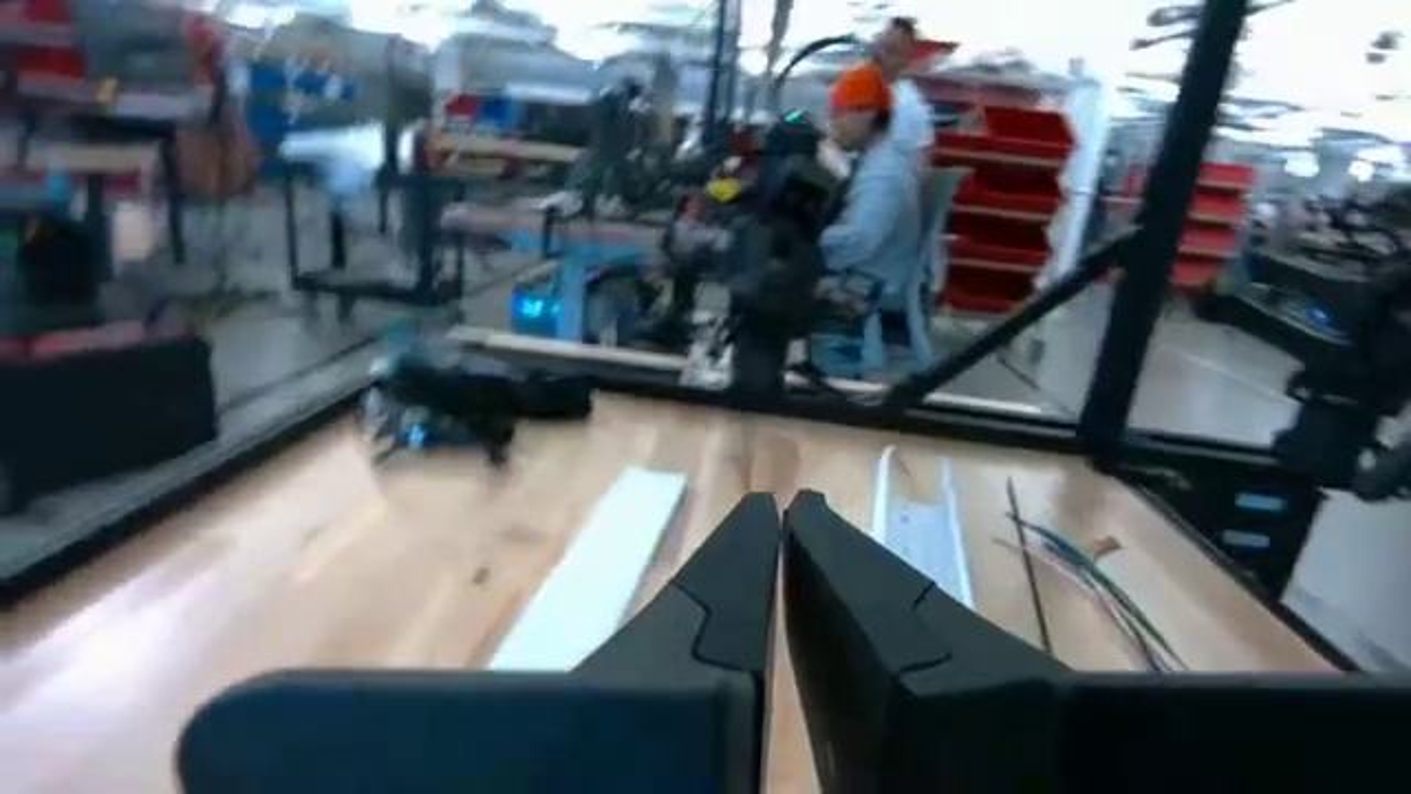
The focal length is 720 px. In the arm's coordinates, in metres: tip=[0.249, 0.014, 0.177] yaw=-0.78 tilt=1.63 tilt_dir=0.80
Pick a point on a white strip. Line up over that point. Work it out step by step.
White strip: pixel (569, 618)
Going straight down, the gripper lands: below the image
Offset right in the image ≈ -0.064 m
Offset up in the image ≈ 0.225 m
Image right, in the arm's axes = (cos(yaw), sin(yaw)) = (cos(-0.78), sin(-0.78)) = (0.711, -0.703)
Image up, in the arm's axes = (-sin(yaw), cos(yaw)) = (0.703, 0.711)
Move = offset right · image right + offset up · image up = -0.064 · (0.711, -0.703) + 0.225 · (0.703, 0.711) = (0.113, 0.205) m
Goal = tip + move = (0.249, 0.014) + (0.113, 0.205) = (0.362, 0.219) m
Length of the move = √(0.113² + 0.205²) = 0.234 m
Lined up before moving (within 0.02 m)? 0.234 ≥ 0.02, so no
